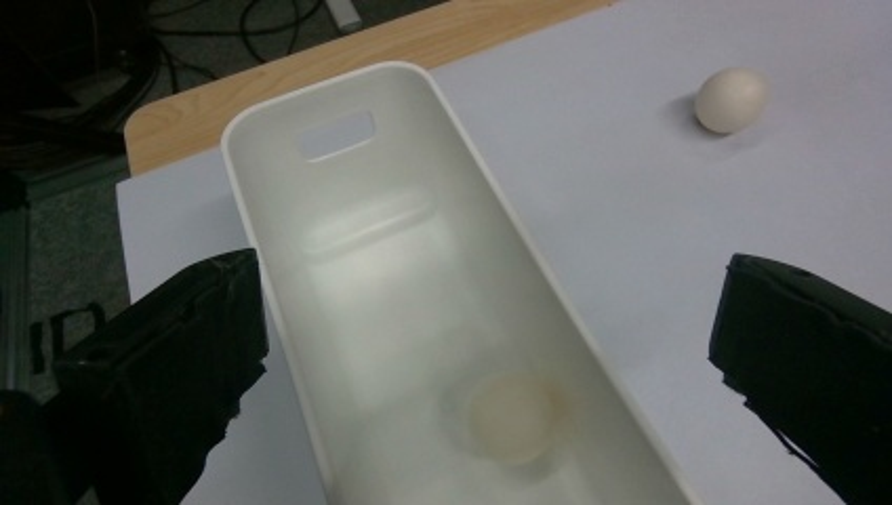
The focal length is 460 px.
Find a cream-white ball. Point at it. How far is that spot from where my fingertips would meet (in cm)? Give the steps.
Where the fingertips would meet: at (484, 283), depth ~ 11.4 cm
Cream-white ball: at (733, 95), depth ~ 27.7 cm
Ahead = object depth - fingertip depth = 27.7 - 11.4 = 16.3 cm
Right of the fingertips ~ 16.6 cm
Down from the fingertips ~ -10.4 cm
Distance = sqrt(ahead**2 + right**2 + down**2) = sqrt(16.3**2 + 16.6**2 + (-10.4)**2) = 25.5 cm
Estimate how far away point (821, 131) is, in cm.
30.3
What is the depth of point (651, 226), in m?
0.274
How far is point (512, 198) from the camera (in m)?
0.288
